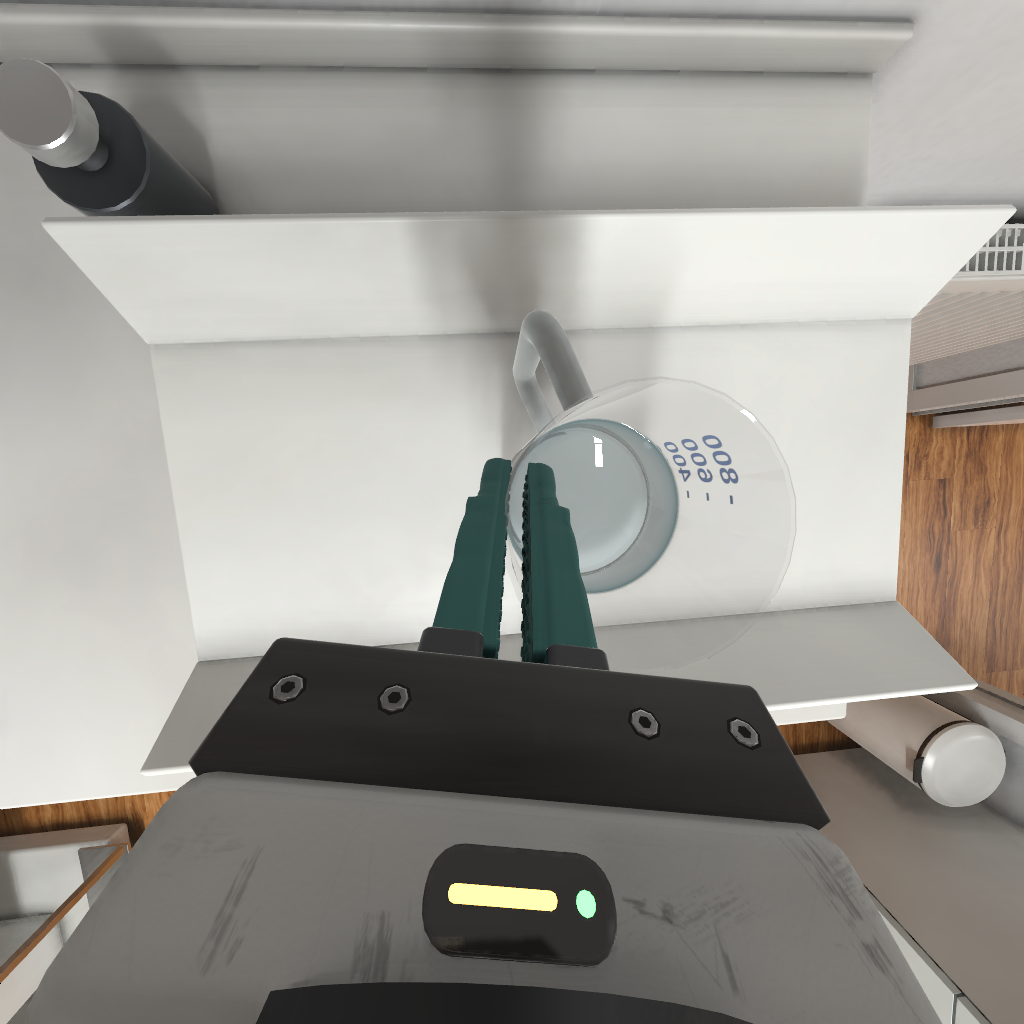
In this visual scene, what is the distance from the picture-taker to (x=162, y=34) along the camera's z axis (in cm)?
26.1

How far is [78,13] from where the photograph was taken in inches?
9.82

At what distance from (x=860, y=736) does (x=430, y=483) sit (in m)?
1.704

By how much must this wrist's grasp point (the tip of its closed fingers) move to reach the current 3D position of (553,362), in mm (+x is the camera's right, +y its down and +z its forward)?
(12, -37, -35)

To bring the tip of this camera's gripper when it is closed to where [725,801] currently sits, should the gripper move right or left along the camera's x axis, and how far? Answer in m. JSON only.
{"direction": "right", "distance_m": 0.025}

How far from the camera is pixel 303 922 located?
3.4 centimetres

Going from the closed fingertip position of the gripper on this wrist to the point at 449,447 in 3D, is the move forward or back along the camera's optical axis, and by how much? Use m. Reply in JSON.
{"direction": "forward", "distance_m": 0.088}

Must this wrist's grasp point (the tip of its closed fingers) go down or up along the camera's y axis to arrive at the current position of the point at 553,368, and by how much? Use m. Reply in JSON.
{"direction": "up", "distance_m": 0.036}

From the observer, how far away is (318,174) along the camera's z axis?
29.6 cm

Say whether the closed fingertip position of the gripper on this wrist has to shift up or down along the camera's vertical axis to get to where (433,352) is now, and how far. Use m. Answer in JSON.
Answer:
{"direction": "up", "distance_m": 0.090}

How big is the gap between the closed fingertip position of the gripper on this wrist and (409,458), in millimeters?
115

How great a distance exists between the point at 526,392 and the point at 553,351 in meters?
0.078

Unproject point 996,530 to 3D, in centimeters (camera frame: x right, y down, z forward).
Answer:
(178.1, 6.8, 137.9)

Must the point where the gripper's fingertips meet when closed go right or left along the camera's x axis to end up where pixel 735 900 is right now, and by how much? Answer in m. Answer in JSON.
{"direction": "right", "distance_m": 0.021}

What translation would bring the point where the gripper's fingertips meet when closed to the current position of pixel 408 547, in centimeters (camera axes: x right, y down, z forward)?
(-7.4, 4.0, 9.3)

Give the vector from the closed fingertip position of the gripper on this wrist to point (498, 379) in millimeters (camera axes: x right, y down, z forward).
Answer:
(-12, -74, 86)

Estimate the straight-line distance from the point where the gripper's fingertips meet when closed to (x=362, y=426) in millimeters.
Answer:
138

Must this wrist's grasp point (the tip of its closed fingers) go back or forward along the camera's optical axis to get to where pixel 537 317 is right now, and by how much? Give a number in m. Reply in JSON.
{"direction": "back", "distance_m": 0.034}

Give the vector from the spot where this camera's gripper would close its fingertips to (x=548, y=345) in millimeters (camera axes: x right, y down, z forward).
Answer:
(10, -43, -36)
